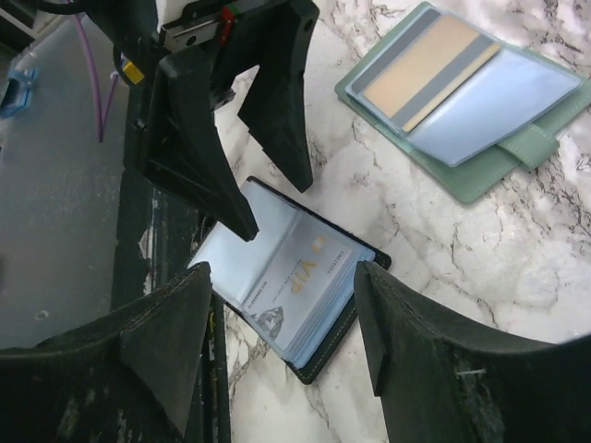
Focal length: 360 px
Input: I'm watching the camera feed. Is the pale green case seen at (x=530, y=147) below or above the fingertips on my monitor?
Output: above
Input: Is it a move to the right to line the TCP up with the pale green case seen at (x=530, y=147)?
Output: yes
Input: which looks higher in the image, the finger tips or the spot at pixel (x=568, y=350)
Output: the finger tips
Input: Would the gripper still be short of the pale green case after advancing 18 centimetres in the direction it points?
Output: no
